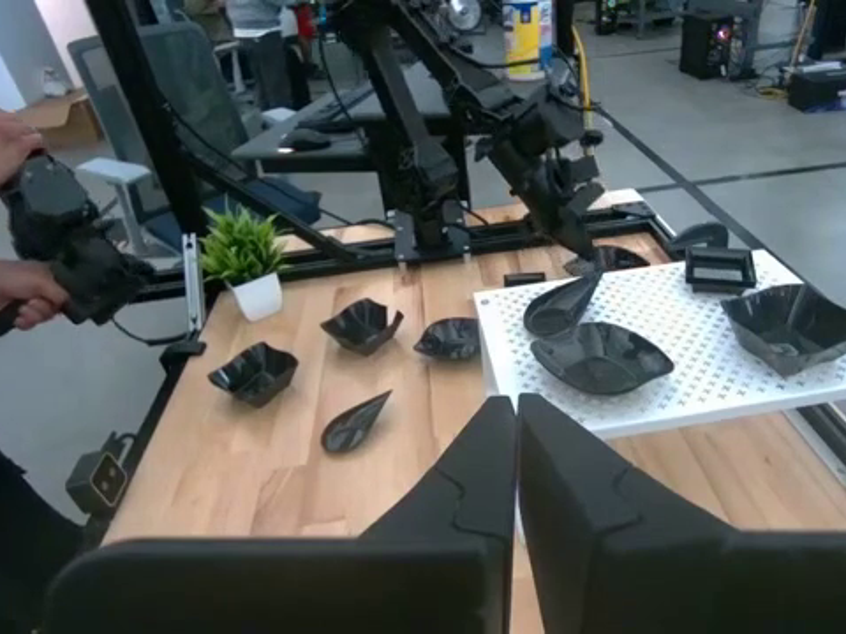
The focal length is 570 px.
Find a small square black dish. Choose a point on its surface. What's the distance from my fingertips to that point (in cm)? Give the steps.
Where the fingertips would meet: at (516, 418), depth ≈ 10.9 cm
Small square black dish: at (797, 331), depth ≈ 47.7 cm
Ahead = object depth − fingertip depth = 47.7 − 10.9 = 36.8 cm
Right of the fingertips ≈ 27.2 cm
Down from the fingertips ≈ -0.9 cm
Total distance = √(ahead² + right² + down²) = √(36.8² + 27.2² + (-0.9)²) = 45.8 cm
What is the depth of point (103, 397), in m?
2.048
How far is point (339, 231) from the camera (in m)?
1.076
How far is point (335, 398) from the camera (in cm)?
69.1
